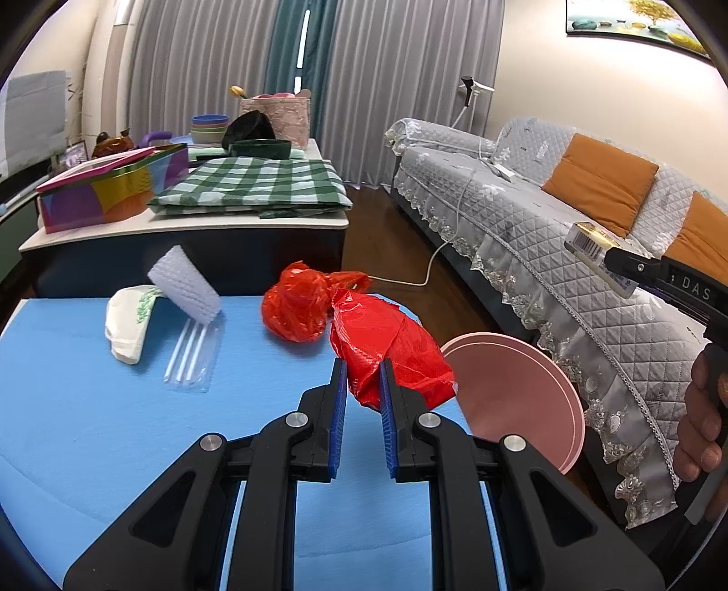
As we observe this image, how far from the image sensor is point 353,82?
5.246 feet

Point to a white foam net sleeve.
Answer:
(185,284)

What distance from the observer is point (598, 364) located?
424 millimetres

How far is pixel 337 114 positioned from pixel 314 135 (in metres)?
0.236

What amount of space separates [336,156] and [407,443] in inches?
86.40

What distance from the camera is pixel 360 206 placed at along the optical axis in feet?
5.540

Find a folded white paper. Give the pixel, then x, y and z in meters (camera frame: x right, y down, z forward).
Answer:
(127, 325), at (-0.249, 0.031, 0.216)

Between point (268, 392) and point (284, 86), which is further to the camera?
point (284, 86)

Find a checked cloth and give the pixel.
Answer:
[250,184]

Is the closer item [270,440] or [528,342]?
[270,440]

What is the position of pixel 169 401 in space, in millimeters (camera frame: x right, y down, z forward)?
(-182, 98, 201)

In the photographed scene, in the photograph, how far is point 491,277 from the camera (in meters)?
0.785

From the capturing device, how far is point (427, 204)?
121.0 centimetres

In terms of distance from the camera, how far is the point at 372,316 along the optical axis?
0.146 metres

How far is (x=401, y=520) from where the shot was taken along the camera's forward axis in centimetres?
15.9

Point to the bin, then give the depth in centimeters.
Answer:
(514, 390), 41.2 centimeters

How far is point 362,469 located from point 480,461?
0.529 feet

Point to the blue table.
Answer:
(90, 409)

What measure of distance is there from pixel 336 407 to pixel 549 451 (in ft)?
1.322

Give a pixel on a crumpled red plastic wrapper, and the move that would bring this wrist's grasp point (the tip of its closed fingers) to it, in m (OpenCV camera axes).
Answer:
(391, 349), offset (0.013, -0.009, 0.001)

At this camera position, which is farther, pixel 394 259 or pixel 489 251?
pixel 394 259

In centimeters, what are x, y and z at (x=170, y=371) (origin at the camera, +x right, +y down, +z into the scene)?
(-19.5, 7.5, 22.5)

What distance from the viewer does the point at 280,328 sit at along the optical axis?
0.882ft
